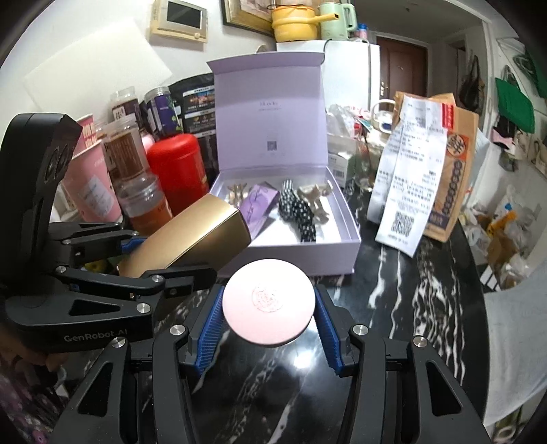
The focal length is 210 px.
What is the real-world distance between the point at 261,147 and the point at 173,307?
348mm

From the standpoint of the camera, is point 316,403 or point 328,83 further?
point 328,83

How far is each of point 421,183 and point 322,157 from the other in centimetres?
20.6

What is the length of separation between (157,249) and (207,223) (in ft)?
0.141

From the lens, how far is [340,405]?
14.8 cm

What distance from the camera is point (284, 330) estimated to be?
0.095 m

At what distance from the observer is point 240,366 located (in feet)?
0.629

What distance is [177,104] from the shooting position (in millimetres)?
368

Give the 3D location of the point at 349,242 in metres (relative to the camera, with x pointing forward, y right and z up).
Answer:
(0.239, 0.096, -0.011)

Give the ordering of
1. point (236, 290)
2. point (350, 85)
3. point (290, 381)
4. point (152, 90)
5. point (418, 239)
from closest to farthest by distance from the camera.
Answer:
point (236, 290) → point (290, 381) → point (418, 239) → point (152, 90) → point (350, 85)

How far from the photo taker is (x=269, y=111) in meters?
0.370

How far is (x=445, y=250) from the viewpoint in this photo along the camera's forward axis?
0.914ft

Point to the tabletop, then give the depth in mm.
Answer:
(428, 307), 212 mm

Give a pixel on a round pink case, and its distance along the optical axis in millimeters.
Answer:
(268,305), 103 millimeters

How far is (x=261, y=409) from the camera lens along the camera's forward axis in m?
0.154

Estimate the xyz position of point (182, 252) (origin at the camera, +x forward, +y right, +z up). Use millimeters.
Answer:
(130, -57, -13)

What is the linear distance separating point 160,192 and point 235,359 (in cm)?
28.2

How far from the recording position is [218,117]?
37.8 centimetres

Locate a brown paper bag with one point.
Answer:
[454, 178]

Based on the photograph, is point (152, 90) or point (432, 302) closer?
point (432, 302)
